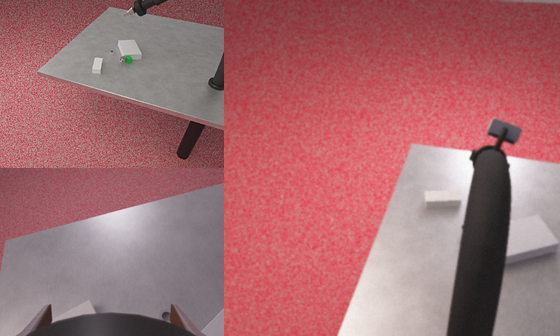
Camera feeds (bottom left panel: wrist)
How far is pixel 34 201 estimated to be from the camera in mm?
1822

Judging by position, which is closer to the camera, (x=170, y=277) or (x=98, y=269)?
(x=170, y=277)

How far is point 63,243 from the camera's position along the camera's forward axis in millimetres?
560

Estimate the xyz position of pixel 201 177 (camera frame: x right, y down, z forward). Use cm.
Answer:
(62.0, -51.9, 160.5)

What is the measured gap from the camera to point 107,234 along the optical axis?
54.9cm

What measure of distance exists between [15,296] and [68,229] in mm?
204

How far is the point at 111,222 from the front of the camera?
571 millimetres

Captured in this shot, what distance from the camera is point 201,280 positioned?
43.3 cm

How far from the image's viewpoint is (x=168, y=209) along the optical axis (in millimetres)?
558

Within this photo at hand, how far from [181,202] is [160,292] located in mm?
248

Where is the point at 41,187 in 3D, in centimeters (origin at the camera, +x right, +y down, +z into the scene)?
(-59.0, -54.0, 192.0)

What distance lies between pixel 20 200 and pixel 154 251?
165.5 centimetres

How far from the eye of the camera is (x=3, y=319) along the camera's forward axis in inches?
18.35

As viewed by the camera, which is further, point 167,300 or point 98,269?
point 98,269

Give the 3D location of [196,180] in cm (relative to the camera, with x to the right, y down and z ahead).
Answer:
(58.2, -49.1, 159.4)

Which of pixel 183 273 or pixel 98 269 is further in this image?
pixel 98 269

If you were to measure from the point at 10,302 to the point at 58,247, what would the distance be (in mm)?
162

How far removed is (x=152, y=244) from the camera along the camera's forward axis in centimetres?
50.5

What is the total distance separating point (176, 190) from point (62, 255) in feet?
4.10

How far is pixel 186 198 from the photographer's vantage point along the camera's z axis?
0.57m

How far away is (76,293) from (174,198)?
0.34m
